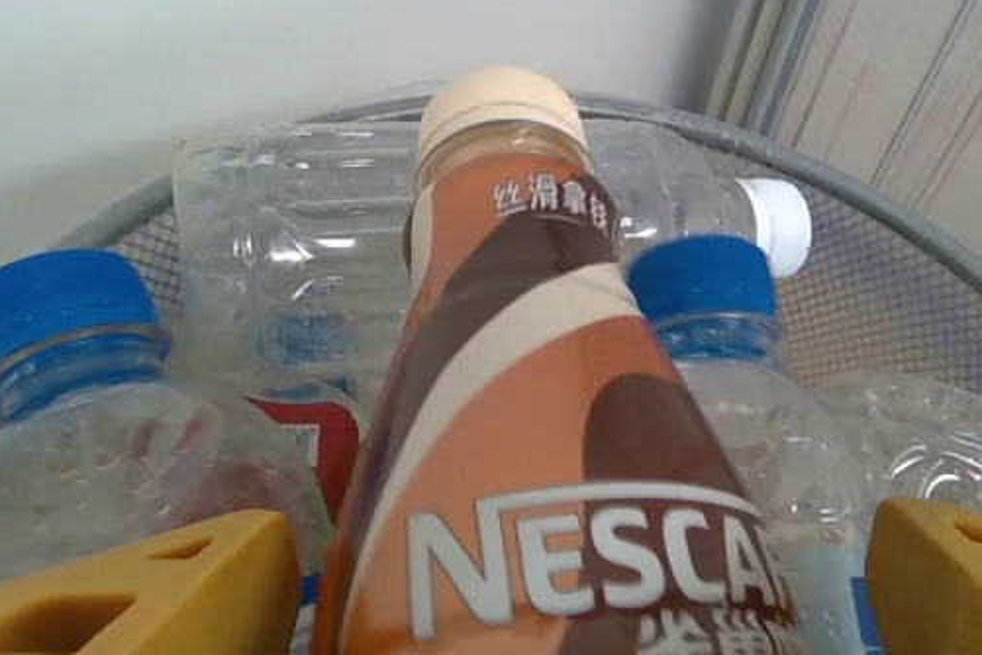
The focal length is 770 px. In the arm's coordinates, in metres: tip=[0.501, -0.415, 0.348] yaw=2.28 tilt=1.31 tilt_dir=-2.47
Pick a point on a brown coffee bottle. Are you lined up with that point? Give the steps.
Brown coffee bottle: pixel (532, 363)
Where the gripper would land if lowered straight down: (576, 536)
Gap right in the image ≈ -0.008 m
Gap up in the image ≈ 0.008 m
Image right, in the arm's axes = (cos(yaw), sin(yaw)) = (cos(2.28), sin(2.28)) = (-0.651, 0.759)
Image up, in the arm's axes = (-sin(yaw), cos(yaw)) = (-0.759, -0.651)
Move = gap right × image right + gap up × image up = -0.008 × (-0.651, 0.759) + 0.008 × (-0.759, -0.651) = (-0.001, -0.011) m
Target = tip + move = (0.501, -0.415) + (-0.001, -0.011) = (0.500, -0.426) m
Length of the move = √((-0.001)² + (-0.011)²) = 0.011 m
Lined up (within 0.02 m)? 0.011 < 0.02, so yes
